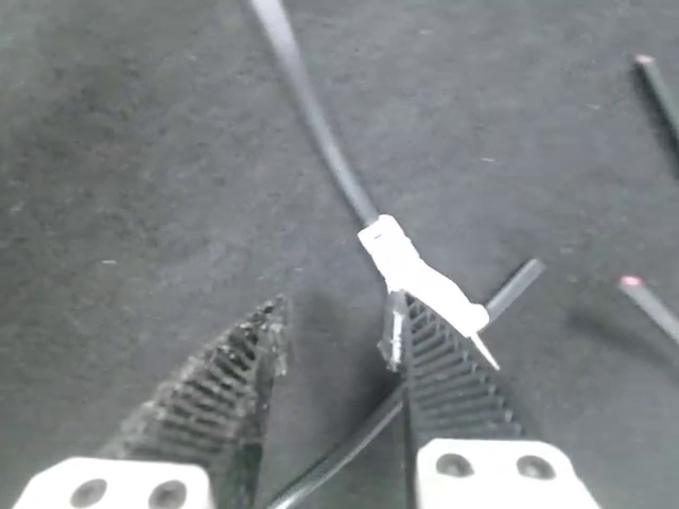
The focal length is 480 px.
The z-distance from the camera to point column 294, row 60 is 0.127 metres.
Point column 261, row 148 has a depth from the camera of 0.130 metres.
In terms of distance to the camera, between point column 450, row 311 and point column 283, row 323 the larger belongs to point column 450, row 311.
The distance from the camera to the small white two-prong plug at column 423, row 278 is 0.139 metres.
